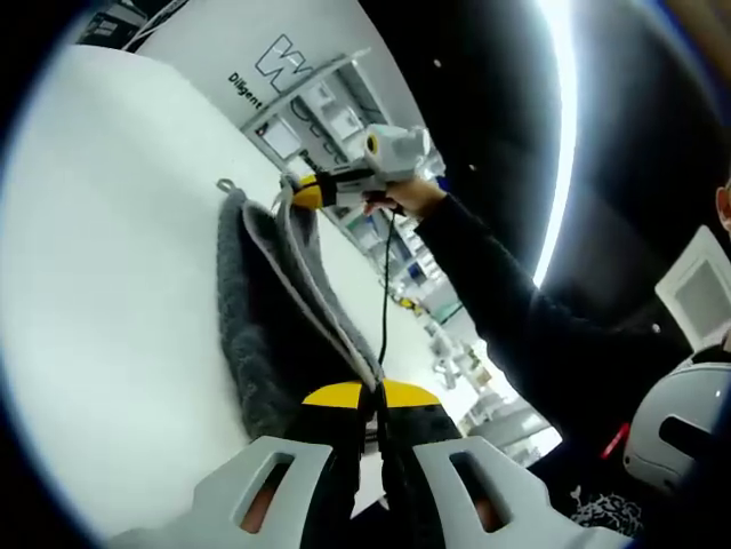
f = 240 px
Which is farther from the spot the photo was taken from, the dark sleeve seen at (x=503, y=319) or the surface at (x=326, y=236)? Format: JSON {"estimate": "surface at (x=326, y=236)"}
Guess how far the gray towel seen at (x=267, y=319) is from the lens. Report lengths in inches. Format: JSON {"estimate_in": 6.8}
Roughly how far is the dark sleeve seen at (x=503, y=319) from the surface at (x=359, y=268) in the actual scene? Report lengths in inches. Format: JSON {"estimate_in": 29.4}
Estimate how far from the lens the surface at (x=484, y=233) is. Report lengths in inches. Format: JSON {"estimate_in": 13.2}
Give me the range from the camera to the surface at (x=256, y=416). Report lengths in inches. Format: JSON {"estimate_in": 3.9}
